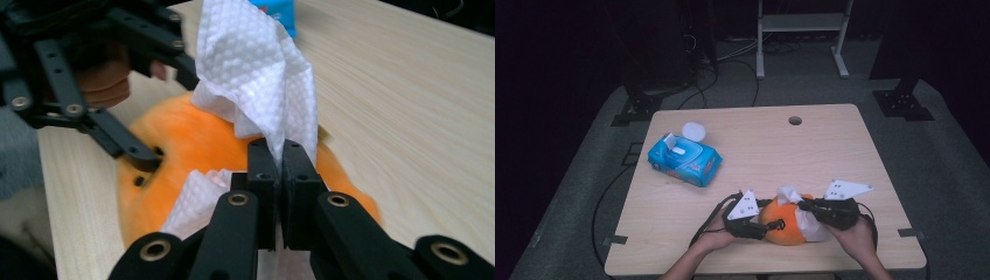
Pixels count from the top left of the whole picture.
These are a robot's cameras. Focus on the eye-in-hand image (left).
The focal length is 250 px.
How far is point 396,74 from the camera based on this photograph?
0.323 m

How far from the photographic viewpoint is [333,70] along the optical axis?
13.09 inches

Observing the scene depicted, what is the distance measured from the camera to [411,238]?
0.183m

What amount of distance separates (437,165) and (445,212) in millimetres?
48

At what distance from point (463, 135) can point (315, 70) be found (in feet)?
0.568

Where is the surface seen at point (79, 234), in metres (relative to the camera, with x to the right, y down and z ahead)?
(-0.126, 0.072, 0.190)

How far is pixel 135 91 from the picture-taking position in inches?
12.26

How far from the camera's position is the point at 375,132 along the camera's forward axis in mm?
256

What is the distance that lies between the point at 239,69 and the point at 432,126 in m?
0.252

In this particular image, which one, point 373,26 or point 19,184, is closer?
point 373,26

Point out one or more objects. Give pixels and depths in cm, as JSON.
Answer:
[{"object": "orange plush", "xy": [186, 151], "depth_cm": 10.6}]

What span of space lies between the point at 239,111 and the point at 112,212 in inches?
6.44

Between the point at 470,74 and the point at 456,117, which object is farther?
the point at 470,74

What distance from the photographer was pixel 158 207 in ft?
0.323

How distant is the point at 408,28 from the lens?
409mm

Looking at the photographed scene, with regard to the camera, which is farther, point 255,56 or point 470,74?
point 470,74

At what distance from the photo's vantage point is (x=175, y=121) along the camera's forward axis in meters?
0.118

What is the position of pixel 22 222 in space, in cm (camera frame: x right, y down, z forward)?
(-24.6, 9.0, 27.6)
